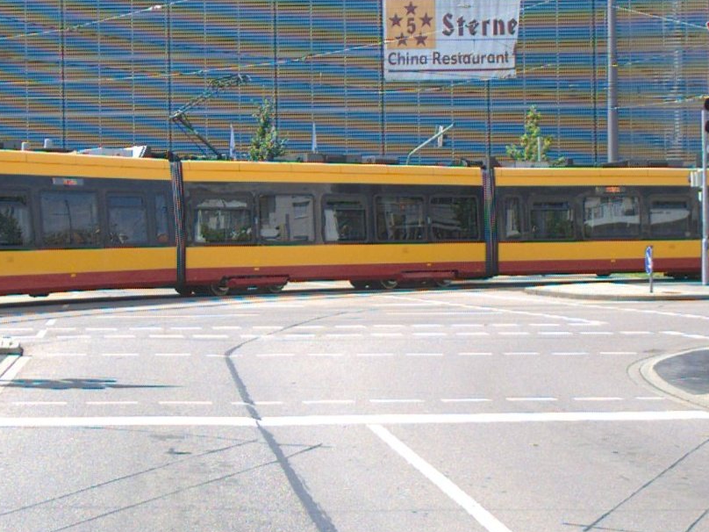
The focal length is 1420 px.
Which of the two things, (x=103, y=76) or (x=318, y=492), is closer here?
(x=318, y=492)

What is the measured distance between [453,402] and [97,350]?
265 inches

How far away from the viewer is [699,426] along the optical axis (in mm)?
12449

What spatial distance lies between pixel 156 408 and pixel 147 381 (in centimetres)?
243

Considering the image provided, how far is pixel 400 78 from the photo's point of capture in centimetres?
7198

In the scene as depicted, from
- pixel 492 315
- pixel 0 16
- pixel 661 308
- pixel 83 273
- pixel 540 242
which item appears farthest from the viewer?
pixel 0 16

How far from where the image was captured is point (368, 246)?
3923 centimetres

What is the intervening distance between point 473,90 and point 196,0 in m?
14.6

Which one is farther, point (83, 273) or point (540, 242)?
point (540, 242)

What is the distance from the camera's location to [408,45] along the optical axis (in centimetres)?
7199

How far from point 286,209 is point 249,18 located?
108 feet

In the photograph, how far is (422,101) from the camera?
72.2 meters

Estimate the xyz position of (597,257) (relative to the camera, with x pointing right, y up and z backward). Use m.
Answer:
(7.23, 0.25, -43.57)

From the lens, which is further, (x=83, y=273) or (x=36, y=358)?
(x=83, y=273)

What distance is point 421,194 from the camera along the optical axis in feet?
133

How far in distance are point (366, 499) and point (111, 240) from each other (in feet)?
82.4

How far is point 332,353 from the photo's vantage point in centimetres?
1916

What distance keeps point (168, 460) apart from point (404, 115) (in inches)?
2473

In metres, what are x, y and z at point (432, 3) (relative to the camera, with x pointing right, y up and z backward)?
(3.85, 12.62, -72.12)

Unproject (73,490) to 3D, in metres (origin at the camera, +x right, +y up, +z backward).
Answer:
(-1.76, -1.34, -8.78)

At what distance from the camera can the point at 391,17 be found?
236 feet

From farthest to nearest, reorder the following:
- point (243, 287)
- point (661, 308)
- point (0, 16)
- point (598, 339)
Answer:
point (0, 16), point (243, 287), point (661, 308), point (598, 339)

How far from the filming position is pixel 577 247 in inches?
1706
